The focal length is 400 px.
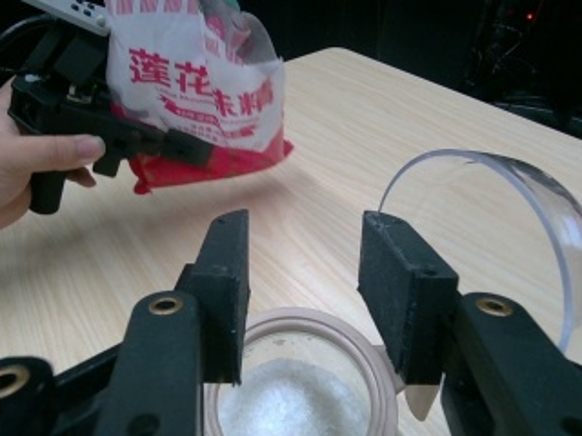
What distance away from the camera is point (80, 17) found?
0.742ft

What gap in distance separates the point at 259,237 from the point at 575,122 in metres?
1.806

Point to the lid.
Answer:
(515,237)

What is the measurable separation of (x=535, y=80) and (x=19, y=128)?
202.1cm

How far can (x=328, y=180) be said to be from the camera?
1.307 feet

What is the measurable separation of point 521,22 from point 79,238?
2.042 m

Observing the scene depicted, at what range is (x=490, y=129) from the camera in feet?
1.530

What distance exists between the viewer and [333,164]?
419 mm

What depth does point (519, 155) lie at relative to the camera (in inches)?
16.91

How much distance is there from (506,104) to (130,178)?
1824 millimetres

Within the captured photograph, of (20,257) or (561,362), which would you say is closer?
(561,362)

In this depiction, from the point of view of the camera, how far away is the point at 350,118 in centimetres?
48.9

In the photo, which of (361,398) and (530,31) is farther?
(530,31)

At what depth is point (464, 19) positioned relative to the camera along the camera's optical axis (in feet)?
4.629

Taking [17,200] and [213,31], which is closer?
[213,31]

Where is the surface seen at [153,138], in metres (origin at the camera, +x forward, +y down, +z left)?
(0.268, -0.055, 0.095)

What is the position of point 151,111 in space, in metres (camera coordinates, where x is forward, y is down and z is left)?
(0.268, -0.073, 0.096)

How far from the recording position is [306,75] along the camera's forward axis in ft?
1.907
